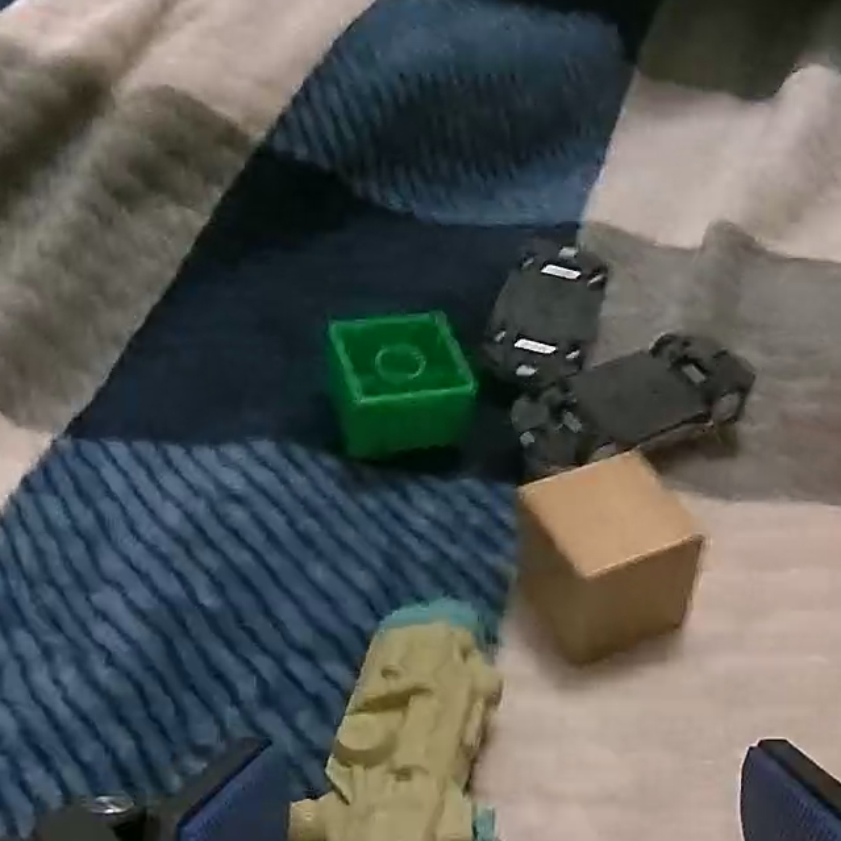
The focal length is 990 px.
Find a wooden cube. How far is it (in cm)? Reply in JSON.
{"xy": [610, 566], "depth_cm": 19.4}
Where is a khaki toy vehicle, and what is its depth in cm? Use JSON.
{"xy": [406, 760], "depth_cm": 16.4}
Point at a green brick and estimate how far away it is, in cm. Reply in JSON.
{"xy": [402, 383], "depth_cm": 24.6}
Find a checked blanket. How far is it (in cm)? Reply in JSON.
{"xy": [13, 336], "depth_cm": 26.5}
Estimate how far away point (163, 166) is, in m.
0.321
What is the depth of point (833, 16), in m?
0.440
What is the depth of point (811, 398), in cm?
28.2
